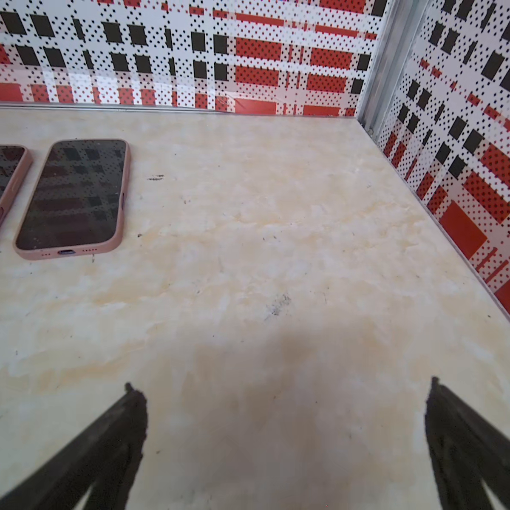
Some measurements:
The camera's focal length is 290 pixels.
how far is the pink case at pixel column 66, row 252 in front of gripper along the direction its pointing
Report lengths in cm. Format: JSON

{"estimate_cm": 13.9}

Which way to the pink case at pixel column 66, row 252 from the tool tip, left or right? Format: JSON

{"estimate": "left"}

